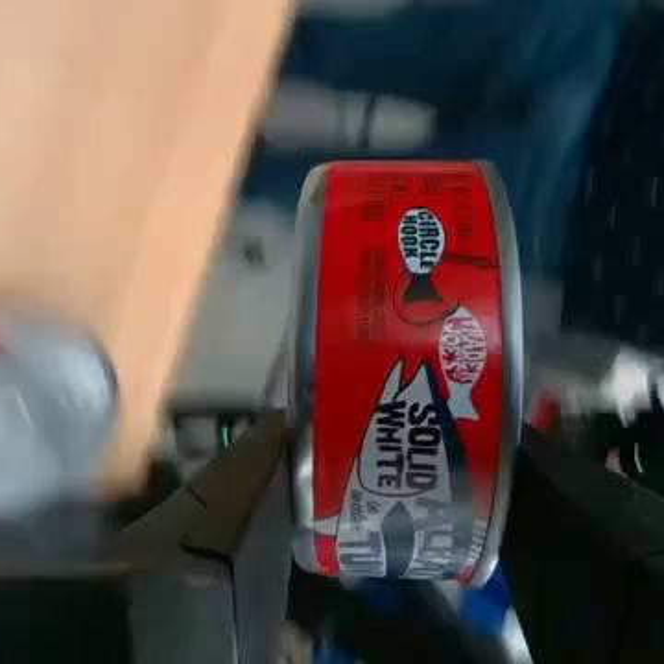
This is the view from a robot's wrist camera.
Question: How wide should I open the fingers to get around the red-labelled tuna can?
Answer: 3.3 cm

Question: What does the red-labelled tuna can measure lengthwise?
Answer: 6.8 cm

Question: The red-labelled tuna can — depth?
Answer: 8.5 cm

